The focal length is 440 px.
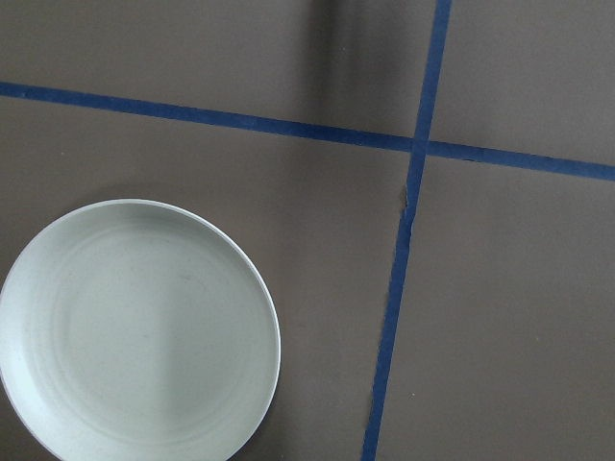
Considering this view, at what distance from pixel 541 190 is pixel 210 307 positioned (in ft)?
0.813

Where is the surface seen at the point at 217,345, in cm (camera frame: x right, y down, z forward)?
(-6.7, 8.5, 32.6)

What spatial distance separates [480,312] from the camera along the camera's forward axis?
0.317 metres

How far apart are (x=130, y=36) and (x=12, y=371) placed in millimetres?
254

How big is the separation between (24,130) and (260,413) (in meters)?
0.269

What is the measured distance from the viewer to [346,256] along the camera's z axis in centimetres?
32.0

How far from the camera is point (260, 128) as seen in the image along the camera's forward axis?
31.6 centimetres

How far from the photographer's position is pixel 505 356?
0.319 metres

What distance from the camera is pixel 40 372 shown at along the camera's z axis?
32.5cm

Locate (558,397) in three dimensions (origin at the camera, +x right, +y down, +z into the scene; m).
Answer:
(0.180, 0.121, 0.319)

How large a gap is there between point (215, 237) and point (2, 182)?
0.564ft

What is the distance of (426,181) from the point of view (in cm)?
31.1

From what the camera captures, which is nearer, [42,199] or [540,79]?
[540,79]

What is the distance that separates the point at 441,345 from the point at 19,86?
36.0cm

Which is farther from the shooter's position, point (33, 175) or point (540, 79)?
point (33, 175)

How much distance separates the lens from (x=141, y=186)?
32.7 centimetres

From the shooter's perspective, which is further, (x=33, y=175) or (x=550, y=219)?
(x=33, y=175)

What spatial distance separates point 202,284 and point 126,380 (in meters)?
0.095

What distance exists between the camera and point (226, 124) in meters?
0.317

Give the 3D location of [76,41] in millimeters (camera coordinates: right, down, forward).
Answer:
(-167, -135, 318)

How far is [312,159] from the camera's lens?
0.315 m
